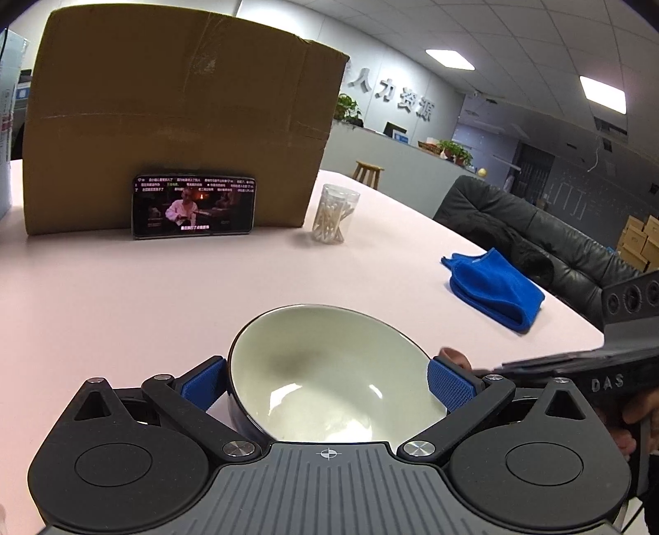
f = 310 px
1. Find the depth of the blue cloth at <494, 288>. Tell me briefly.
Looks like 422 millimeters.
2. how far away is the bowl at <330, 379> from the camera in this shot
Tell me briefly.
183 millimeters.
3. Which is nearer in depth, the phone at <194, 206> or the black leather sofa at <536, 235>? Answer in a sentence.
The phone is nearer.
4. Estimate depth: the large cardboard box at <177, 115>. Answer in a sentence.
Its depth is about 288 millimeters.
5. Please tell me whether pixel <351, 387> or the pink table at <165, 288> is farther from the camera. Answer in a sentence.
The pink table at <165, 288> is the more distant one.
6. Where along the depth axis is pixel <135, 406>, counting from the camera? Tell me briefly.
77 millimeters.
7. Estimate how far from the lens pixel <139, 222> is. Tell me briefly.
Somewhere near 306 millimeters.
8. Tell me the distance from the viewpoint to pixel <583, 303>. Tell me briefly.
1230 millimeters or so.
